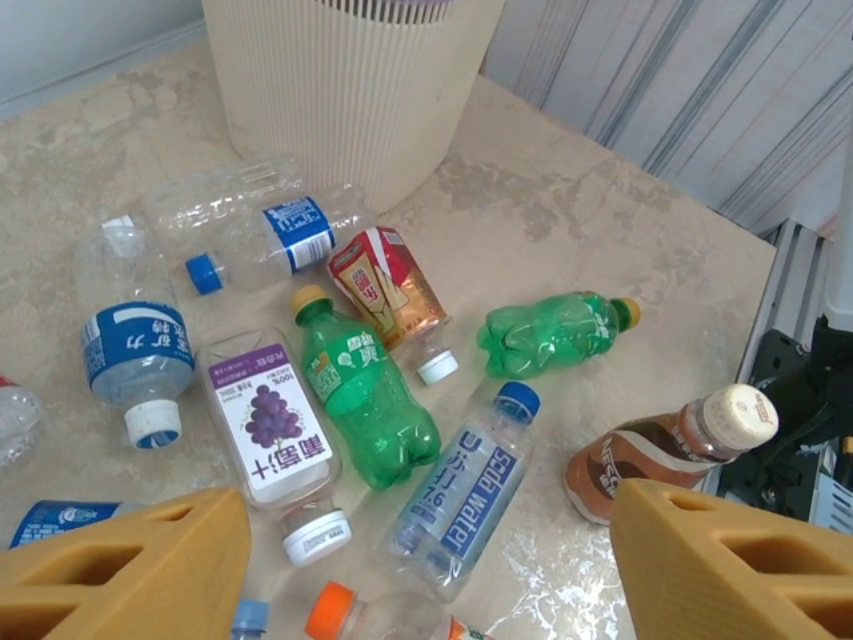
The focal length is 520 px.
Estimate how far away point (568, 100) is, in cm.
72.3
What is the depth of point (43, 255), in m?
0.42
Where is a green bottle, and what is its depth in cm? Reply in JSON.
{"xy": [389, 432], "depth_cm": 33.9}
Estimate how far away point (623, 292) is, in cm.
52.6
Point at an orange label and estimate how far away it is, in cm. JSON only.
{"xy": [375, 270], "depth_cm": 39.7}
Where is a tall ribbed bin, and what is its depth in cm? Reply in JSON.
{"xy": [351, 86], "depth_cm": 37.2}
